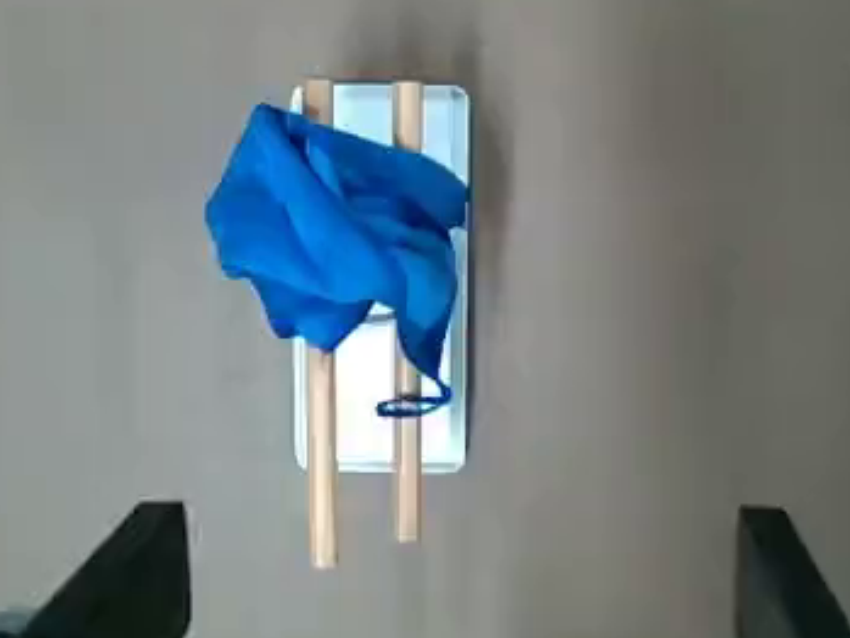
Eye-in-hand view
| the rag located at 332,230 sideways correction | 7.5 centimetres left. |
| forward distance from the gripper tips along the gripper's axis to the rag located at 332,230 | 25.0 centimetres. |
